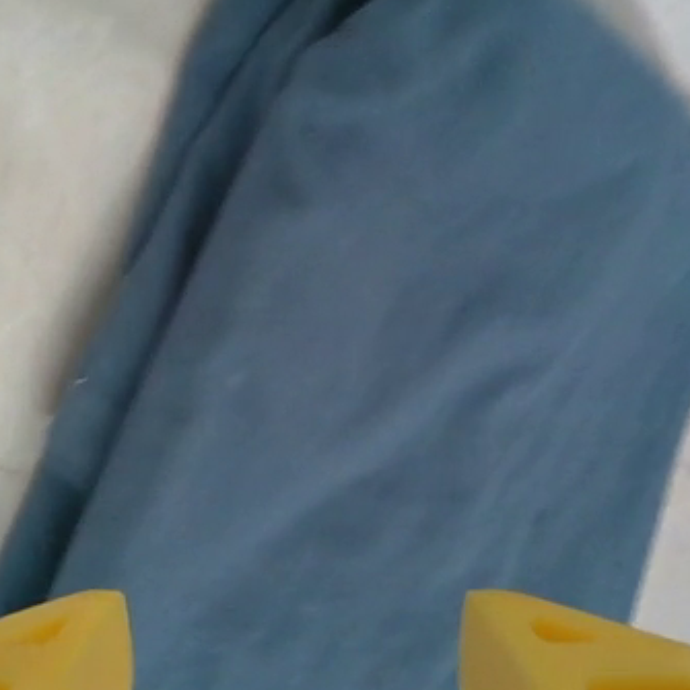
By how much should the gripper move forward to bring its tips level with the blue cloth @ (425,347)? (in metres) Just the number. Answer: 0.117
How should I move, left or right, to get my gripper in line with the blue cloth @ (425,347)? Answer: right
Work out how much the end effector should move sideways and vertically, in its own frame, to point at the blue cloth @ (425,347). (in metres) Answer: 0.034 right; 0.023 down
